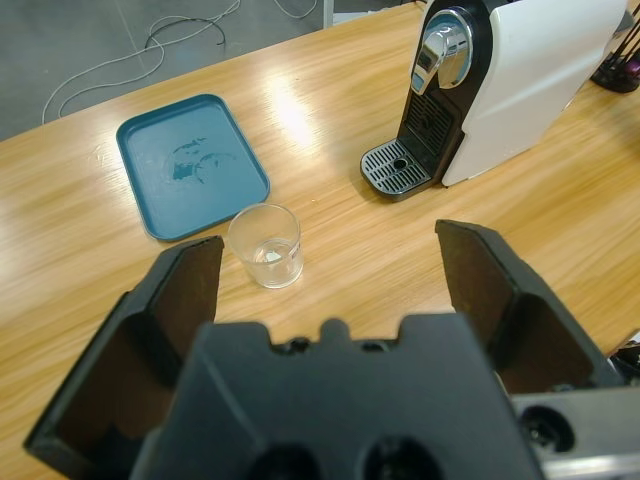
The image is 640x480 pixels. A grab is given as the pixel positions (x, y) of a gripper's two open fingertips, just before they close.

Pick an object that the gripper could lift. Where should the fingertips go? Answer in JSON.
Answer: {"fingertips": [[229, 257], [303, 229]]}

